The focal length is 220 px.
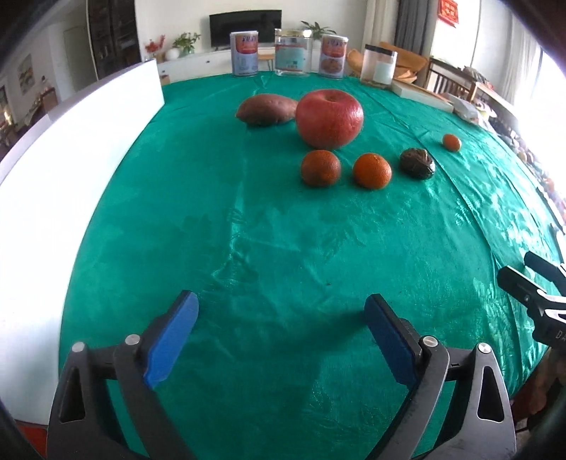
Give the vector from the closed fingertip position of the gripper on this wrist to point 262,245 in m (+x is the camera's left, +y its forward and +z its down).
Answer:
(0.012, 0.009, -0.028)

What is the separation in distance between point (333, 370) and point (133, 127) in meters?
0.340

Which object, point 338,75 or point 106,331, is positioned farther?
point 338,75

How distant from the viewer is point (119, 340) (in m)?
0.095

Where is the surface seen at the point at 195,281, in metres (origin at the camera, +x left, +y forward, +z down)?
(0.051, 0.122, 0.028)

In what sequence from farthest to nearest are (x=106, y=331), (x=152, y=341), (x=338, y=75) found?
(x=338, y=75) → (x=106, y=331) → (x=152, y=341)

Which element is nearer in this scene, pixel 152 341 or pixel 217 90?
pixel 152 341

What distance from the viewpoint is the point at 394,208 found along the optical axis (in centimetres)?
16.4

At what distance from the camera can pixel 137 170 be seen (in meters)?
0.191

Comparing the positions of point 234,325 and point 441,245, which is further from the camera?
point 441,245

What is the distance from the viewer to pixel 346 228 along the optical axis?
0.149 meters

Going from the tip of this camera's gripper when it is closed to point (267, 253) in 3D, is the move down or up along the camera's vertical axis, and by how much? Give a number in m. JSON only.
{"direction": "up", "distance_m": 0.023}

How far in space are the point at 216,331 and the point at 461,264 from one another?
185 millimetres

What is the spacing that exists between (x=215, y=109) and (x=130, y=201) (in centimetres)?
19.8

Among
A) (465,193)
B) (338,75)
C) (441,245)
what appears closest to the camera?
(441,245)

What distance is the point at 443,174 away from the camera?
20.4 centimetres

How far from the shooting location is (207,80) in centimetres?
40.7

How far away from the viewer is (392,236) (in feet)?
0.481

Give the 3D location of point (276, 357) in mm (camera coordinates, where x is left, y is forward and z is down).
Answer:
(2, 99, 62)

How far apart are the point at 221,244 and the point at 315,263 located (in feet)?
0.199

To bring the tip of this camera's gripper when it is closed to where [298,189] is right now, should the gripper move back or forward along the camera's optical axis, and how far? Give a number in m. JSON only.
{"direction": "forward", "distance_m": 0.041}

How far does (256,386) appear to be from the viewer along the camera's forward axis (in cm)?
8.9

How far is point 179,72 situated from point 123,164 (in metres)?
2.788

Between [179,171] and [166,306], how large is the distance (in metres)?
0.129

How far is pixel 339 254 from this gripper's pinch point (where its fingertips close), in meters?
0.044

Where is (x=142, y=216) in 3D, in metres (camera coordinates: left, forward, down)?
(0.113, 0.152, -0.015)

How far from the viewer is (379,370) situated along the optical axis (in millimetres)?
93
